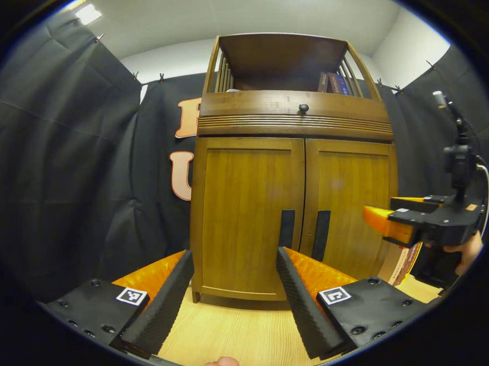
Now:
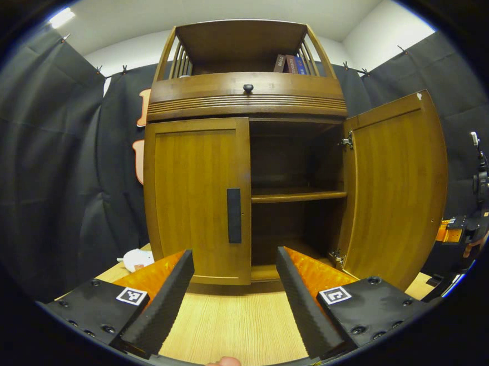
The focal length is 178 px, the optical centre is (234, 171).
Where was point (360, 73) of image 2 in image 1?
[393, 90]
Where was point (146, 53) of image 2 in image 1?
[183, 62]
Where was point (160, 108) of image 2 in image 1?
[212, 122]
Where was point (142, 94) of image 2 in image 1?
[181, 104]
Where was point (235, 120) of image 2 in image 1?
[291, 141]
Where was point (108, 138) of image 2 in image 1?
[145, 146]
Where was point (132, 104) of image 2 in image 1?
[170, 114]
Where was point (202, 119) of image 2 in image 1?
[257, 137]
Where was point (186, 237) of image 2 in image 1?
[231, 254]
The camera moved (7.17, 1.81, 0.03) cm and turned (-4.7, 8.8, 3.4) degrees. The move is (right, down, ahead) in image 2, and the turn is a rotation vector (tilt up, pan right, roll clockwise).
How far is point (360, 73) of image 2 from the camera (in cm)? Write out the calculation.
Same point in image 1: (393, 90)
Lens distortion: too large to triangulate
Estimated depth ≈ 99.7 cm
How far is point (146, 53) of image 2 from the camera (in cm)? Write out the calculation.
Same point in image 1: (183, 62)
Lens distortion: too large to triangulate
Estimated depth ≈ 111.0 cm
